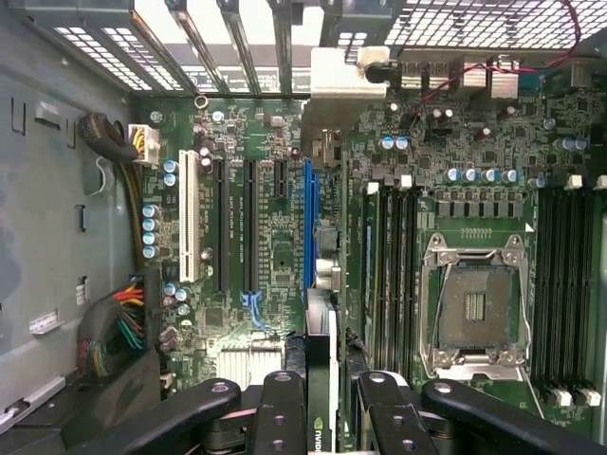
Question: If the true camera distance of the open CPU socket near (474, 308) were mistakenly recorded as the distance of the gpu near (321, 351), would the recorded value for the gpu near (321, 351) be too low or too high?
Answer: too high

Question: If the open CPU socket near (474, 308) were slid straight toward the gpu near (321, 351), would it move left or right across the image?
Answer: left

Question: Supposing the image were spun a quarter turn four times, would the gpu near (321, 351) lie to the left or right of the open CPU socket near (474, 308)?
Answer: left

